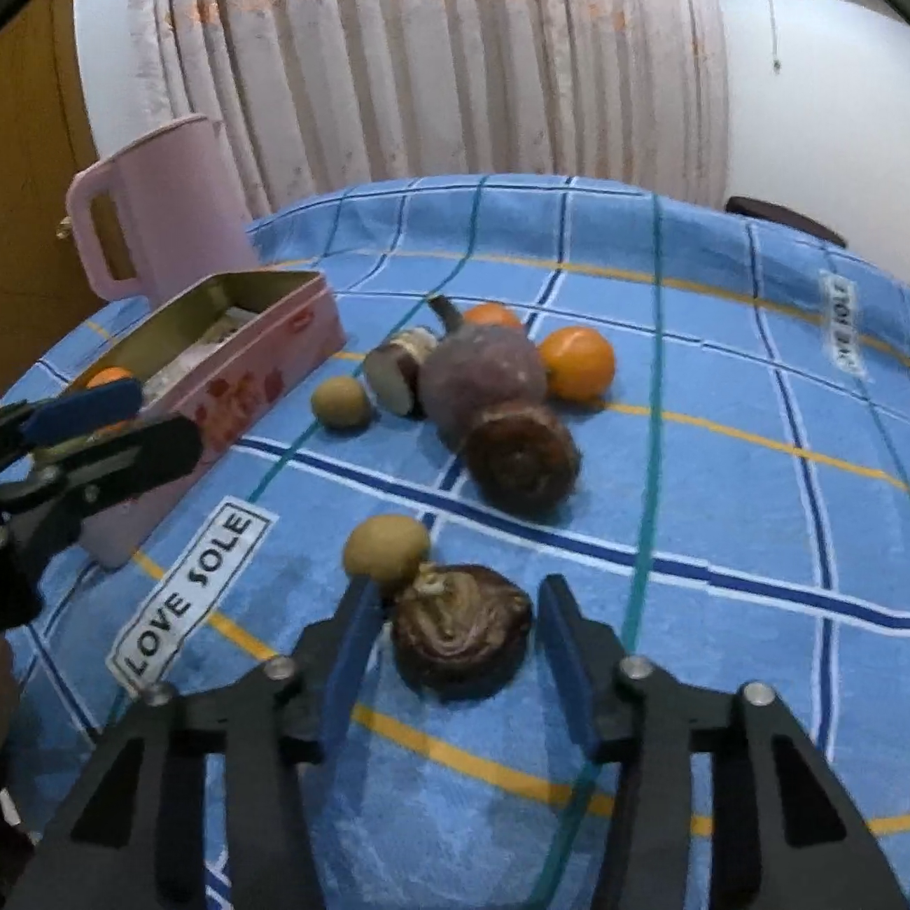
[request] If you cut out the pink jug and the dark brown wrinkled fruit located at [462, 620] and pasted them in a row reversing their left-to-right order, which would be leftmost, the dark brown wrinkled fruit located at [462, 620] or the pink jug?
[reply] The dark brown wrinkled fruit
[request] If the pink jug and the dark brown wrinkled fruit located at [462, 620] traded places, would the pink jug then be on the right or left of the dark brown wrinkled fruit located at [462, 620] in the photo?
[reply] Right
